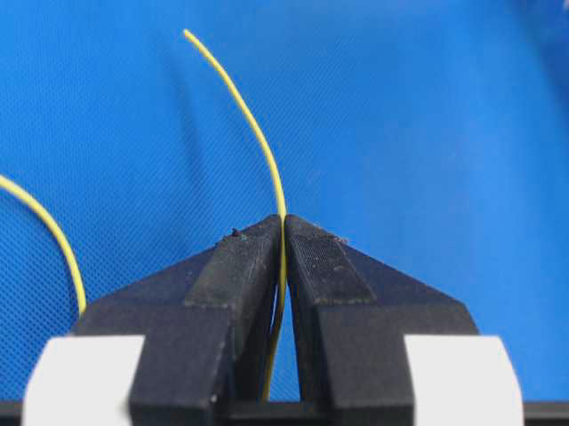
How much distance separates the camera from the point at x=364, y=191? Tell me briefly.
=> About 22.0 cm.
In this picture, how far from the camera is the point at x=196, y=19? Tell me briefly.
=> 21.4 cm.
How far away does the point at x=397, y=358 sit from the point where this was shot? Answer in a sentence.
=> Its depth is about 6.9 cm.
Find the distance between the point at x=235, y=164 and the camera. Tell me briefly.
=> 20.5 cm, roughly.
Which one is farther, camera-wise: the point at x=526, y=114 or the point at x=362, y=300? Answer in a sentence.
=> My answer is the point at x=526, y=114.
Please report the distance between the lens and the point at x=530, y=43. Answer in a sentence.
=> It's roughly 26.1 cm from the lens.
